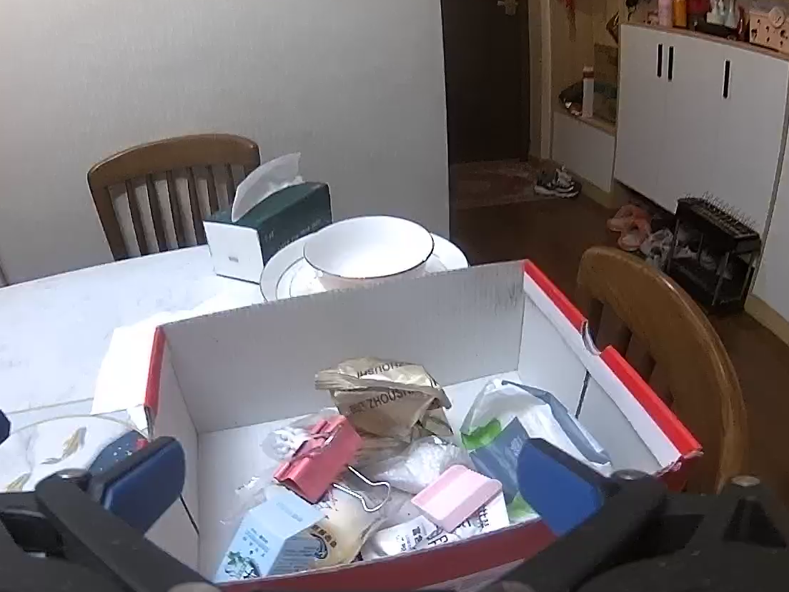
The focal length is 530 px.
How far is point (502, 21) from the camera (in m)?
2.63
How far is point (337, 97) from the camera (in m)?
1.25
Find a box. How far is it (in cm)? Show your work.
Pixel: (291, 212)
Opposite edges: (212, 255), (331, 213)
Size in pixels = √((331 − 212)² + (255 − 213)²) = 126 px
Real size ≈ 16.0 cm
Distance = focal length × real size ÷ size in pixels = 530 × 16.0 ÷ 126 = 67.3 cm
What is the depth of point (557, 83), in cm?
271.9
